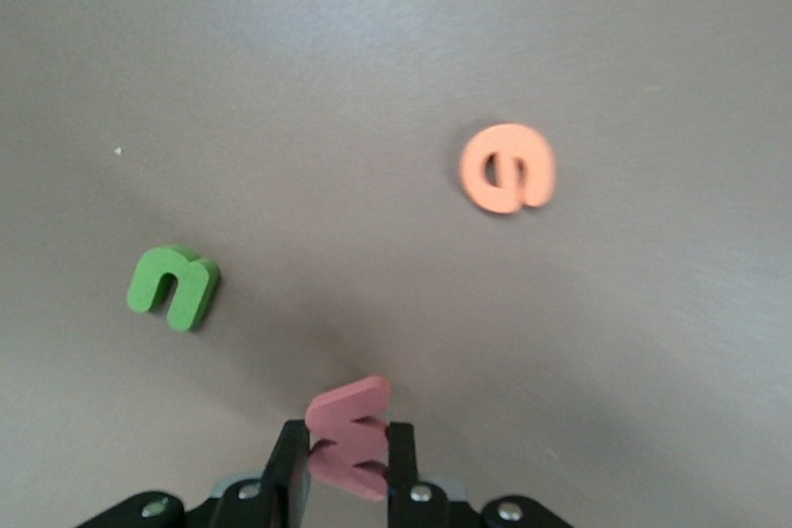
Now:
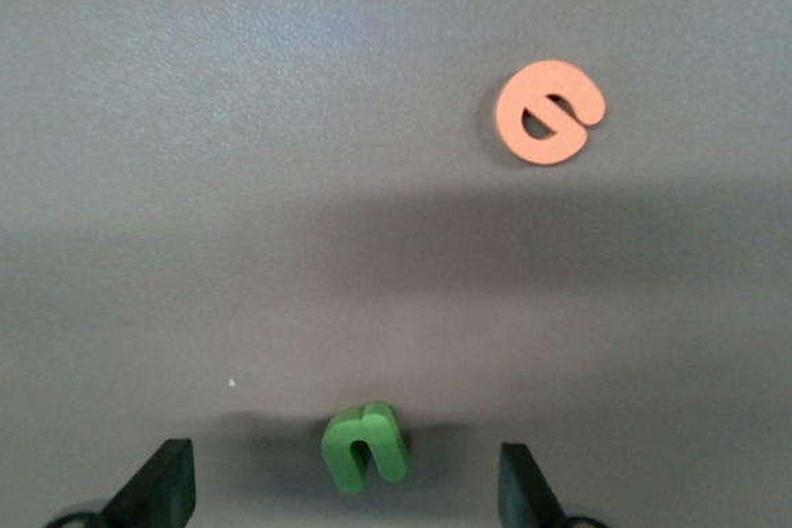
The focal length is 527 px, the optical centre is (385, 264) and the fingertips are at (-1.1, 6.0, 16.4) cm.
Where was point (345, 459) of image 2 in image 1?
[151, 280]
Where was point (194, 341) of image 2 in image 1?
[119, 94]
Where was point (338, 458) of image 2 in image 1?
[146, 275]
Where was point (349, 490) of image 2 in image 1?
[133, 307]
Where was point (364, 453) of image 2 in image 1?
[169, 288]
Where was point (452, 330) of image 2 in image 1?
[313, 259]
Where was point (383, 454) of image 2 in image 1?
[183, 299]
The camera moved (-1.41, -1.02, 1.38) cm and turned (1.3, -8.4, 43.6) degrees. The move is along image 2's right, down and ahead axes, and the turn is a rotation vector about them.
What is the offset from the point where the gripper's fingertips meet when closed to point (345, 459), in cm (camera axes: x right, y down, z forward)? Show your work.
In image 1: (151, 280)
Lens distortion: small
With the camera's turn undone = (151, 280) rotated by (-1.3, 8.4, -43.6) degrees = (306, 413)
Shift in y = 413 - 459 = -46 px
Pixels from centre = 413 - 264 = 149 px
Depth = (focal length * move down - pixels from centre * move ahead) / shift = (527 * (-1.02) - 149 * 1.38) / (-46) = (-537.54 - 205.62) / (-46) = -743.16 / (-46) = 16.2 cm
Right of the camera = (x - centre x) * depth / focal length = (345 - 385) * 16.2 / 527 = -1.2 cm
Down from the camera = (y - centre y) * depth / focal length = (459 - 264) * 16.2 / 527 = 6.0 cm
Offset = (right, down, depth) - fingertips = (-1.2, 6.0, 16.2) - (-1.1, 6.0, 16.4) = (-0.1, 0.0, -0.2) cm
Between the fingers? yes
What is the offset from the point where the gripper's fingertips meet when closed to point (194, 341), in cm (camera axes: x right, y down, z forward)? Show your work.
In image 1: (119, 94)
Lens distortion: small
With the camera's turn undone = (119, 94) rotated by (-1.3, 8.4, -43.6) degrees = (169, 304)
Shift in y = 304 - 341 = -37 px
Pixels from centre = 304 - 264 = 40 px
Depth = (focal length * move down - pixels from centre * move ahead) / shift = (527 * (-1.02) - 40 * 1.38) / (-37) = (-537.54 - 55.2) / (-37) = -592.74 / (-37) = 16.0 cm
Right of the camera = (x - centre x) * depth / focal length = (194 - 385) * 16.0 / 527 = -5.8 cm
Down from the camera = (y - centre y) * depth / focal length = (341 - 264) * 16.0 / 527 = 2.3 cm
Offset = (right, down, depth) - fingertips = (-5.8, 2.3, 16.0) - (-1.1, 6.0, 16.4) = (-4.7, -3.7, -0.4) cm
Between the fingers? no
